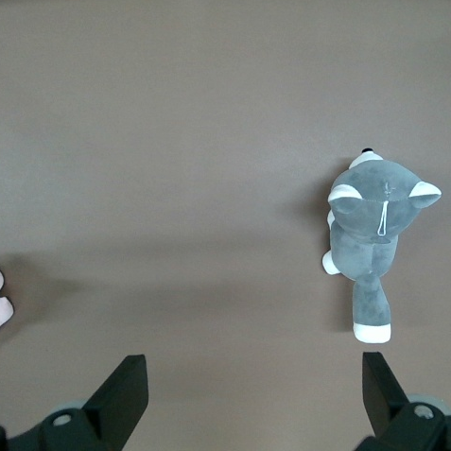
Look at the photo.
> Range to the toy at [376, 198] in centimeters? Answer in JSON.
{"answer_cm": 44.9}
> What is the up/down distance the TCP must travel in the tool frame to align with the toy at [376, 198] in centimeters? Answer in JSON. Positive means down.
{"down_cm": -6.0}
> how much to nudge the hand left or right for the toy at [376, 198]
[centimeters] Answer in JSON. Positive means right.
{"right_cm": 13.3}
